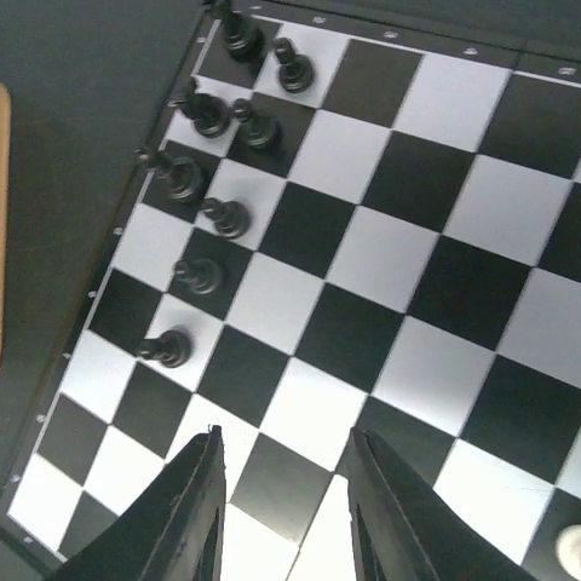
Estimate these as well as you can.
Please say whether the board located at [444, 271] lies to the right of the robot's hand. yes
What planar move lines the claw up with the black pawn located at [297, 72], no forward motion in cm? Reply in plain English. The move is 0.5 cm to the right and 6.8 cm up.
20 cm forward along the gripper axis — would that still leave it short of the black pawn located at [297, 72]? no
What is the distance between the camera and the board located at [444, 271] in cm? Reply in plain English. About 16.6 cm from the camera.
How far should the fingers shift up or down, in the wrist frame, to be in line with the board located at [444, 271] in cm? Reply in plain English. Just 0.5 cm up.
